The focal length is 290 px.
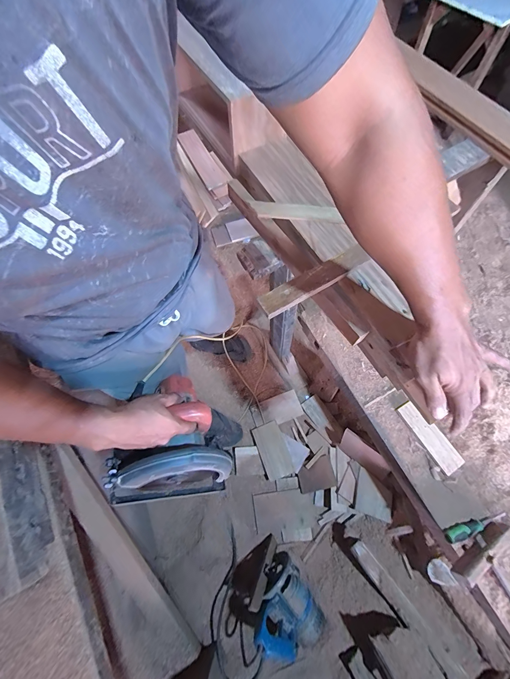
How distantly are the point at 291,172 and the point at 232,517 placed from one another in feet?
3.697

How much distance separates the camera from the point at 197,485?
0.624 m

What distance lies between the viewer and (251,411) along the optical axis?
1233 millimetres

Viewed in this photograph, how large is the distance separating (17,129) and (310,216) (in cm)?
45.5

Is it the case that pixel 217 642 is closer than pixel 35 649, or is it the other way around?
pixel 35 649

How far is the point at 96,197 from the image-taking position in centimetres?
22.8

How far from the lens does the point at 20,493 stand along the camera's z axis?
441 millimetres

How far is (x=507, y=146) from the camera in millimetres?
696

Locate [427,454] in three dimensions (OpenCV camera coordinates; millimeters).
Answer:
(497, 334, 839)

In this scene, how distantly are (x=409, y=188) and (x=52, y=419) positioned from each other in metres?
0.474

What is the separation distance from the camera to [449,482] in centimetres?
80.9

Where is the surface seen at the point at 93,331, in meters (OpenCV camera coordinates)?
(-0.209, -0.010, 0.376)

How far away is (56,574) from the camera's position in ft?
1.453

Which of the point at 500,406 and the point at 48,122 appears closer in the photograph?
the point at 48,122

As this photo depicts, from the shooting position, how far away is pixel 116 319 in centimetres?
36.9

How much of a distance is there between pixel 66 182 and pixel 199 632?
3.743 feet

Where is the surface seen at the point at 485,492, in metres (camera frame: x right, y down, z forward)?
(0.818, 0.543, 1.030)

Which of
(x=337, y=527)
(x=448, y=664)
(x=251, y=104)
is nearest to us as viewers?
(x=251, y=104)

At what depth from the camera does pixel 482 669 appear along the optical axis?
2.296 feet

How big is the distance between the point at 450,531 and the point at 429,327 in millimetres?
702

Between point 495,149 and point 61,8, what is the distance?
0.957 meters

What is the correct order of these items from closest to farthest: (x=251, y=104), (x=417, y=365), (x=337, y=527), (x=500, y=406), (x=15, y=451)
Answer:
(x=417, y=365) < (x=15, y=451) < (x=251, y=104) < (x=337, y=527) < (x=500, y=406)

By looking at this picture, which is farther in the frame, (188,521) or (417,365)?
(188,521)
